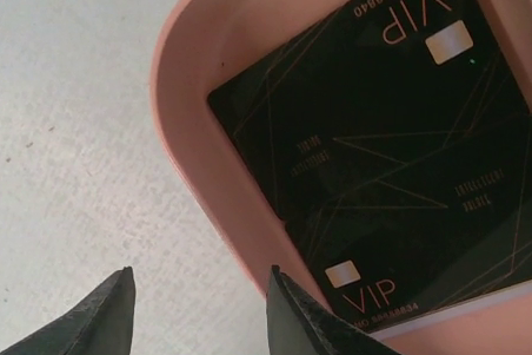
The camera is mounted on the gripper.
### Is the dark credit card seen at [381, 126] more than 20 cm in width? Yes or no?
No.

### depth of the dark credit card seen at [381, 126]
About 16.5 cm.

